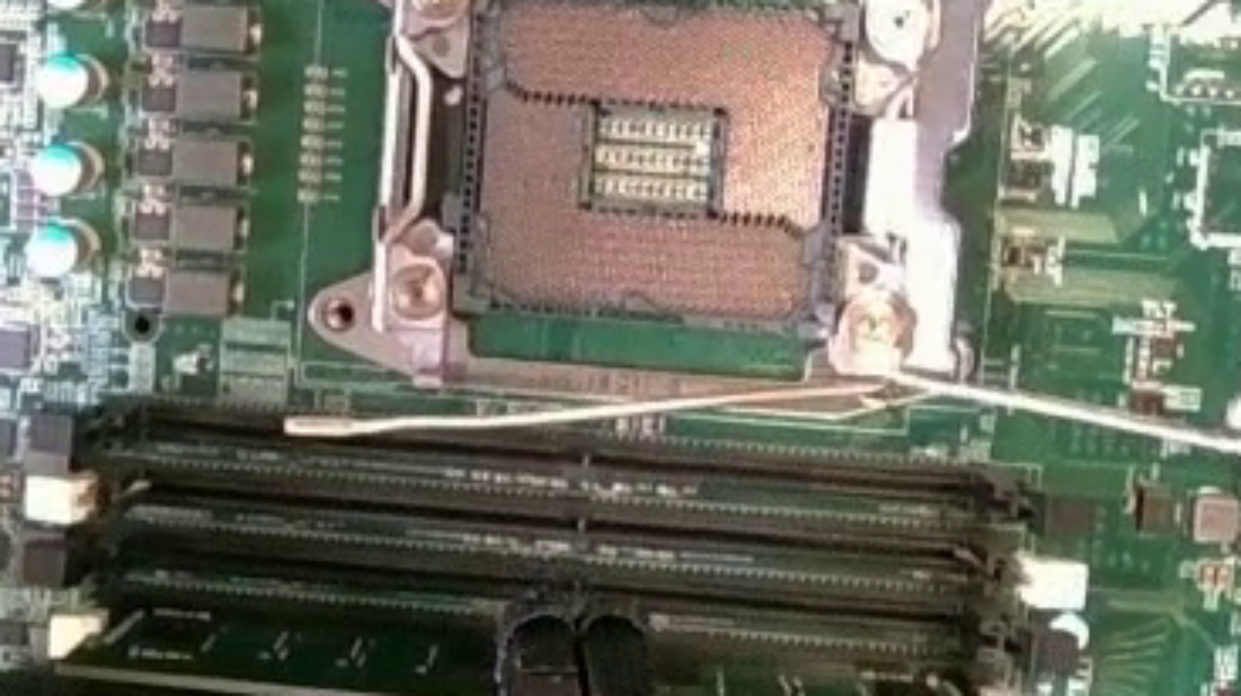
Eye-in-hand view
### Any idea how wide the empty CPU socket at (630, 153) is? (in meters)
Approx. 0.059 meters.

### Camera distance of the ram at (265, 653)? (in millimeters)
Approx. 194 millimeters.

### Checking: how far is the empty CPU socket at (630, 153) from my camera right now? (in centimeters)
Approx. 20.7 centimeters.

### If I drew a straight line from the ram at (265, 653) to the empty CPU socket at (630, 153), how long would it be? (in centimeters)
Approx. 9.3 centimeters.

